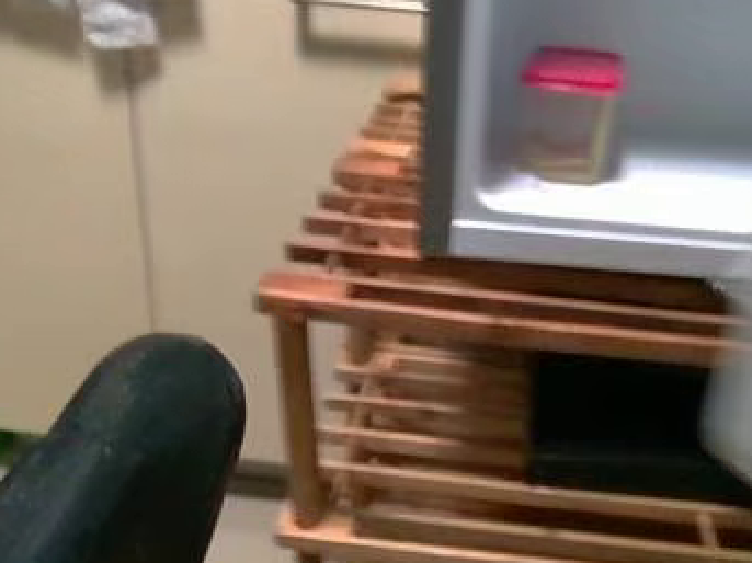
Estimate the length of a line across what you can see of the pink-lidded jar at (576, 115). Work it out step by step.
Real span ≈ 6.0 cm
Edge pixels: (523, 110), (617, 119)
Span in the image = sqrt((617 - 523)^2 + (119 - 110)^2) = 94 px
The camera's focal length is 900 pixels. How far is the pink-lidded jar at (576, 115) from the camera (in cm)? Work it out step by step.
Distance = focal length * real span / span in the image = 900 * 6.0 / 94 = 57.4 cm
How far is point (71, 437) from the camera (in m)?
0.07
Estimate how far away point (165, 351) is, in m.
0.09
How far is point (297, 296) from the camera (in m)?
0.51
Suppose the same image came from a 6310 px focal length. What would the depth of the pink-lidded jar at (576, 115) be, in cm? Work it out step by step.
Distance = focal length * real span / span in the image = 6310 * 6.0 / 94 = 402.8 cm
